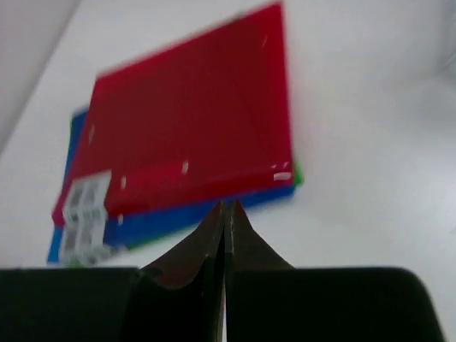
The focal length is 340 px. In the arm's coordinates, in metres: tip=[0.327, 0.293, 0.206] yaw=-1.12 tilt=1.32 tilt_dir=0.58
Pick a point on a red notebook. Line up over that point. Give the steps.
Red notebook: pixel (186, 123)
Spot straight below the gripper: (325, 258)
Gap right in the picture ≈ -0.127 m
Gap up in the picture ≈ 0.149 m
Picture right, in the arm's axes = (cos(yaw), sin(yaw)) = (cos(-1.12), sin(-1.12)) = (0.436, -0.900)
Picture up, in the arm's axes = (-sin(yaw), cos(yaw)) = (0.900, 0.436)
Move = gap right · picture right + gap up · picture up = -0.127 · (0.436, -0.900) + 0.149 · (0.900, 0.436) = (0.079, 0.179) m
New position = tip + move = (0.327, 0.293) + (0.079, 0.179) = (0.406, 0.472) m
Distance to move = √(0.079² + 0.179²) = 0.196 m
Lined up before the move (within 0.02 m)? 0.196 ≥ 0.02, so no
